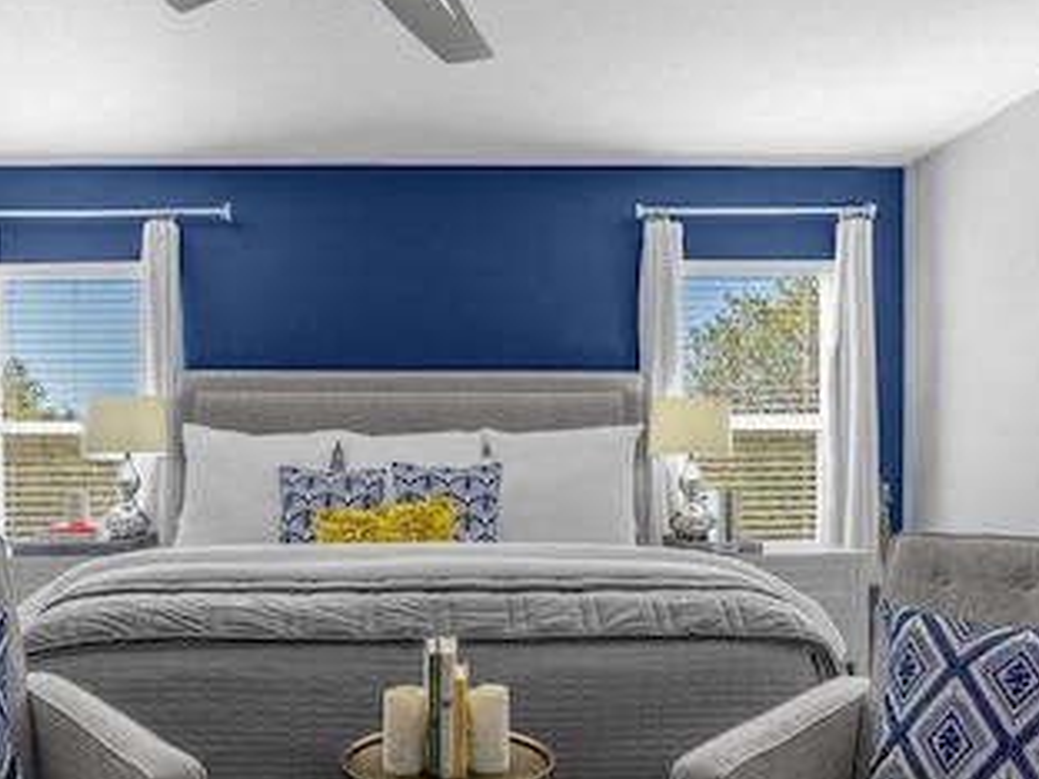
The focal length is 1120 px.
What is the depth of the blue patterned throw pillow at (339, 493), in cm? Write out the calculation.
Opposite edges: (277, 498), (386, 498)
Physical span: about 39.1 cm
Span in pixels = 386 - 277 = 109 px
Depth = focal length * physical span / span in pixels = 1120 * 39.1 / 109 = 401.8 cm
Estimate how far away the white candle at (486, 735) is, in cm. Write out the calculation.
Opposite edges: (488, 682), (491, 776)
Physical span: about 16.6 cm
Span in pixels = sqrt((491 - 488)^2 + (776 - 682)^2) = 94 px
Depth = focal length * physical span / span in pixels = 1120 * 16.6 / 94 = 197.8 cm
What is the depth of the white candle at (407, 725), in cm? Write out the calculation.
Opposite edges: (403, 684), (403, 777)
Physical span: about 16.5 cm
Span in pixels = 777 - 684 = 93 px
Depth = focal length * physical span / span in pixels = 1120 * 16.5 / 93 = 198.7 cm
